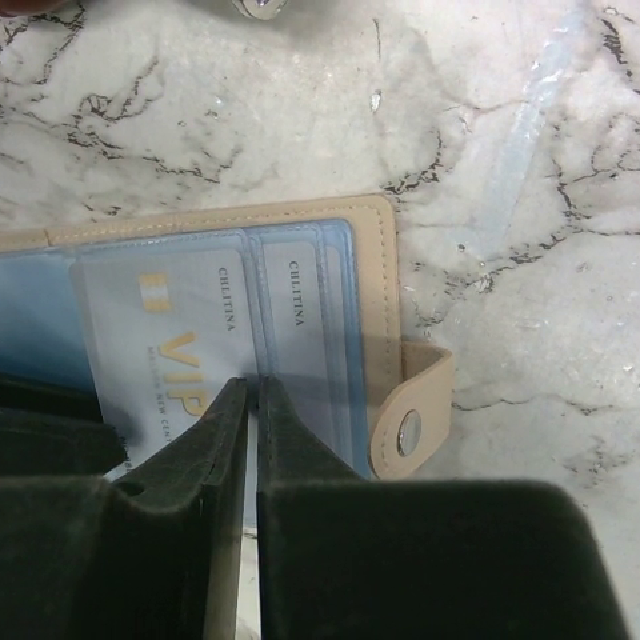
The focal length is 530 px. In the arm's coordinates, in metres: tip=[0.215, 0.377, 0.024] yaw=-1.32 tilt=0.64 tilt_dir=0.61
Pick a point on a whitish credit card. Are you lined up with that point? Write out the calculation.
Whitish credit card: pixel (171, 332)
Spot straight below the gripper: (266, 377)
Gap right in the image ≈ -0.025 m
Gap up in the image ≈ 0.016 m
Image right, in the arm's axes = (cos(yaw), sin(yaw)) = (cos(-1.32), sin(-1.32)) = (0.248, -0.969)
Image up, in the arm's axes = (-sin(yaw), cos(yaw)) = (0.969, 0.248)
Move = gap right × image right + gap up × image up = -0.025 × (0.248, -0.969) + 0.016 × (0.969, 0.248) = (0.009, 0.028) m
Goal = tip + move = (0.215, 0.377) + (0.009, 0.028) = (0.224, 0.405) m
Length of the move = √(0.009² + 0.028²) = 0.029 m
Lined up (within 0.02 m)? 0.029 ≥ 0.02, so no
